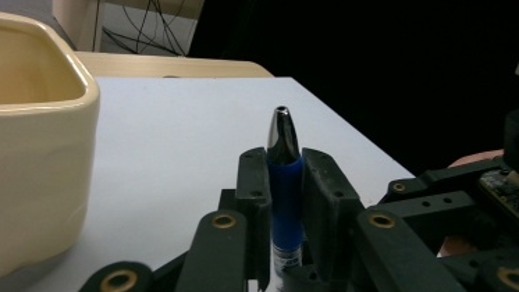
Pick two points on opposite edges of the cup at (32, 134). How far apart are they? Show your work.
Physical size ≈ 12.8 cm
Endpoints: (32, 20), (32, 263)
Apparent size = 263 − 20 = 243 px
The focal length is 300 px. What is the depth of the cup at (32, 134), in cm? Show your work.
Distance = focal length × physical size / apparent size = 300 × 12.8 / 243 = 15.8 cm
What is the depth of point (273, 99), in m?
0.494
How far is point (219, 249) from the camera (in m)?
0.061
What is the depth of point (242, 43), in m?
1.389
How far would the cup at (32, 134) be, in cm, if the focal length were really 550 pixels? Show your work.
Distance = focal length × physical size / apparent size = 550 × 12.8 / 243 = 29.0 cm
